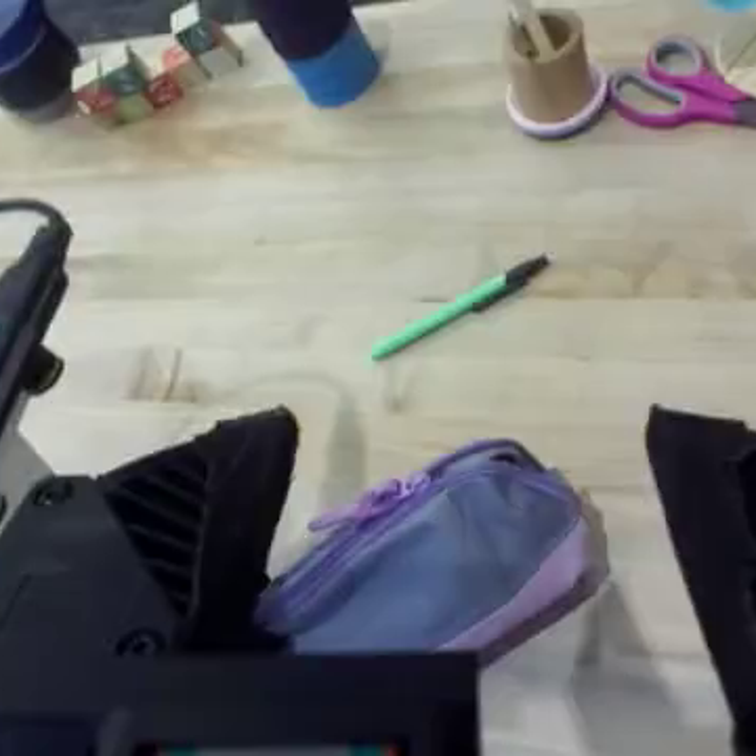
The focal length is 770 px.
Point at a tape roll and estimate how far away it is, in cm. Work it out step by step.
Pixel: (299, 40)
Edges: (263, 30), (345, 30)
Size in pixels = 345 - 263 = 82 px
Physical size ≈ 6.6 cm
Depth = focal length × physical size / size in pixels = 770 × 6.6 / 82 = 62.0 cm
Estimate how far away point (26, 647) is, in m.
0.11
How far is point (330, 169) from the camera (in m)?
0.66
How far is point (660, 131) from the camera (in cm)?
57.2
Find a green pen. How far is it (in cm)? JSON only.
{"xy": [509, 282], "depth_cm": 54.9}
